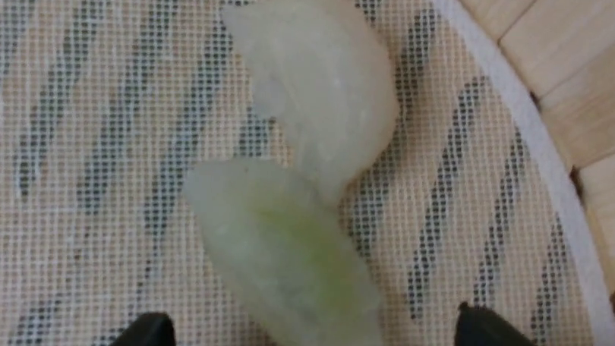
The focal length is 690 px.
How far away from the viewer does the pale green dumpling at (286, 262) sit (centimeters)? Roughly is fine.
Roughly 13 cm.
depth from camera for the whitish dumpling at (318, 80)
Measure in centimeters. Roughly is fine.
That's 14 cm.
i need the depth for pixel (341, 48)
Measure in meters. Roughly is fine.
Around 0.14 m.
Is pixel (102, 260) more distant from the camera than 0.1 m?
Yes
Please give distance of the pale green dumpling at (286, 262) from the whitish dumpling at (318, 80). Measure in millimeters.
About 38 mm, straight-line.
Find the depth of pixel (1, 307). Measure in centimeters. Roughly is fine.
Roughly 13 cm.
